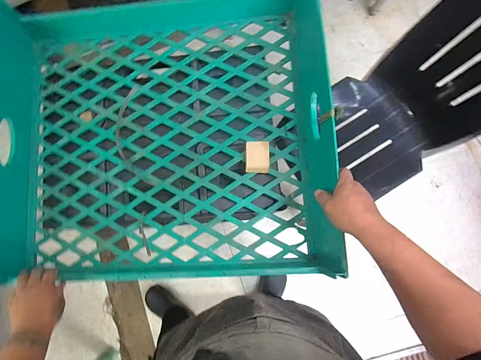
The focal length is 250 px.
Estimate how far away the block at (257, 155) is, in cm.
61.1
